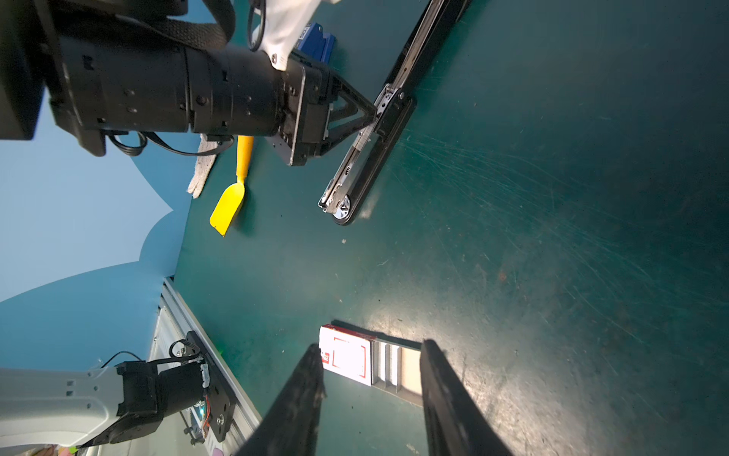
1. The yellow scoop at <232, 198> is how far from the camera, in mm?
447 millimeters.
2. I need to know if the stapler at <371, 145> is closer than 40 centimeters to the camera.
Yes.
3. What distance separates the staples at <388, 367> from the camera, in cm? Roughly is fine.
24 centimeters.
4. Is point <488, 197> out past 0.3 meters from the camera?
No.
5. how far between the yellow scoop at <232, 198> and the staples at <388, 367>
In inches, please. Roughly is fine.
14 inches.
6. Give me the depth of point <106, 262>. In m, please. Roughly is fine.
0.56 meters.
